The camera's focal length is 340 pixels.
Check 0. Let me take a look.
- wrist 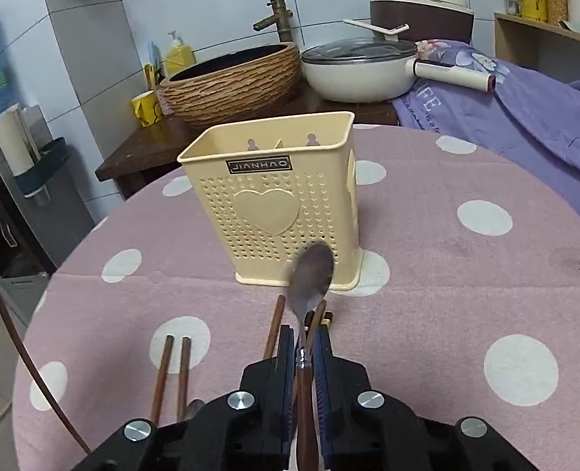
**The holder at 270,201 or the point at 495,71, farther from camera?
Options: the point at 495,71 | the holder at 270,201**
the point at 495,71

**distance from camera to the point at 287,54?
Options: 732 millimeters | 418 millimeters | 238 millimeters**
732 millimeters

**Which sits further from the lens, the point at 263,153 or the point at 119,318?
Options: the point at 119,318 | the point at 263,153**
the point at 119,318

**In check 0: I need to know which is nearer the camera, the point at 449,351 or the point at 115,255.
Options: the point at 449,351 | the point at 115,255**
the point at 449,351

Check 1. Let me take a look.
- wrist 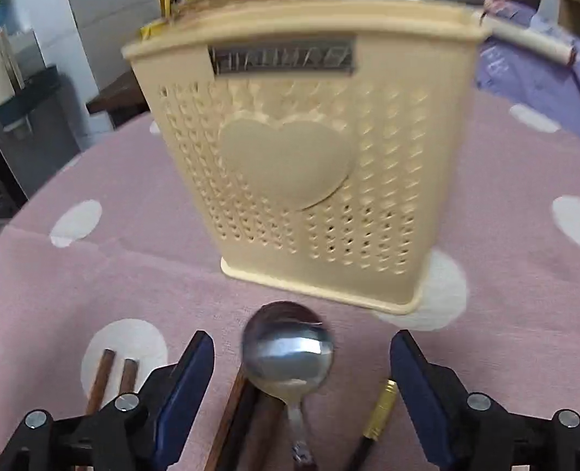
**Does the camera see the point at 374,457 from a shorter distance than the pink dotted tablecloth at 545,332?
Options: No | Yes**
Yes

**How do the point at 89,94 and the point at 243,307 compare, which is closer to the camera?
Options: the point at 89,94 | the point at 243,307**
the point at 243,307

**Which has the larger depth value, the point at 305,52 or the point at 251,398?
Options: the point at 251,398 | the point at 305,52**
the point at 251,398

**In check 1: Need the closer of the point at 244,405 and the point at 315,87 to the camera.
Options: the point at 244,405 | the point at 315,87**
the point at 315,87

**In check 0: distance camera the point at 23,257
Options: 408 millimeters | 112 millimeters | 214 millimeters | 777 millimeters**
777 millimeters

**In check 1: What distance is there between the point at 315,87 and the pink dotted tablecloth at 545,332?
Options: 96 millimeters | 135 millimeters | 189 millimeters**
189 millimeters

